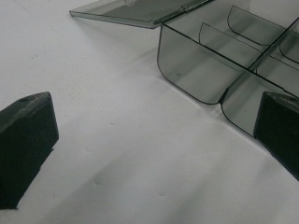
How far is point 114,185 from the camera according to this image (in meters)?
0.114

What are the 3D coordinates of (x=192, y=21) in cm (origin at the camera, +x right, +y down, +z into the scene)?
(3.6, -7.7, 17.1)

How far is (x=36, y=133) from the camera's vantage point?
62mm

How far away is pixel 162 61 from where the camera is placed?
16.1 centimetres

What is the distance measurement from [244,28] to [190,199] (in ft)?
0.695

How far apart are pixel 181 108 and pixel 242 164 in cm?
5.6

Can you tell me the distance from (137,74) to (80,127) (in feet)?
0.219

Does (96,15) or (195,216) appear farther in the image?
(96,15)

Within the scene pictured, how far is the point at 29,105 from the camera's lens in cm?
6.2

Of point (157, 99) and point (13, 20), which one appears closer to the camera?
point (157, 99)

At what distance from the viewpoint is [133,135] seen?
135 millimetres

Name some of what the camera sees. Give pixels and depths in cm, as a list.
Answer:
- box [210,79]: 15.5 cm

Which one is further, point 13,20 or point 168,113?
point 13,20

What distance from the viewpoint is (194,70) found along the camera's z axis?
15.3cm

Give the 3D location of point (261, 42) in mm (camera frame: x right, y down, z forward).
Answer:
(122, -76, 223)

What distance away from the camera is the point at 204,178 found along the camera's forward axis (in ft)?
0.398

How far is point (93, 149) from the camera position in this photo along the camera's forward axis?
0.412ft

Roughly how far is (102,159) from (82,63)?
3.62 inches
